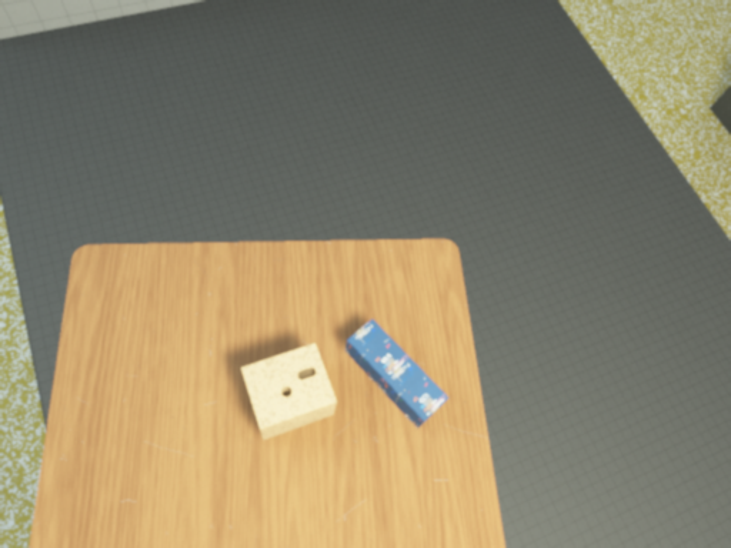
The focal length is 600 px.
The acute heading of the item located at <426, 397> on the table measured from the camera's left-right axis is 47°.
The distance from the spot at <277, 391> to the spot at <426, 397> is 14 cm.
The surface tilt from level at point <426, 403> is 1°.
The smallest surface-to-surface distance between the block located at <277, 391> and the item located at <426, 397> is 3 cm.
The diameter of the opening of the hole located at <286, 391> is 1 cm.
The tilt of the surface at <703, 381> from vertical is 90°.
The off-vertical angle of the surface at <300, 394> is 89°.
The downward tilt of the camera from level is 64°.
